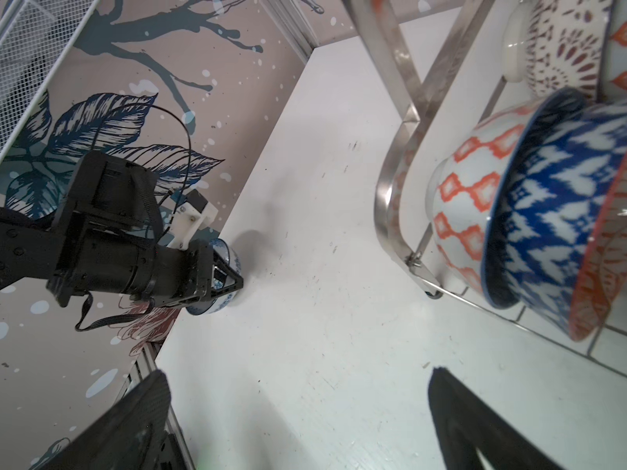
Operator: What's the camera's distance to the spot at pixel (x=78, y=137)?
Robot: Around 40.1 centimetres
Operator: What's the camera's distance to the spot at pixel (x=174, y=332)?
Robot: Around 51.2 centimetres
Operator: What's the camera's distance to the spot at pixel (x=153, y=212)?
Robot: Around 27.3 centimetres
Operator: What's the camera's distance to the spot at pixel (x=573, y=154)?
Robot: Around 11.3 centimetres
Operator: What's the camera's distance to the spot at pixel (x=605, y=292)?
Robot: Around 11.7 centimetres
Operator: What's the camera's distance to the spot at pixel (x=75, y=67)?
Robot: Around 37.8 centimetres
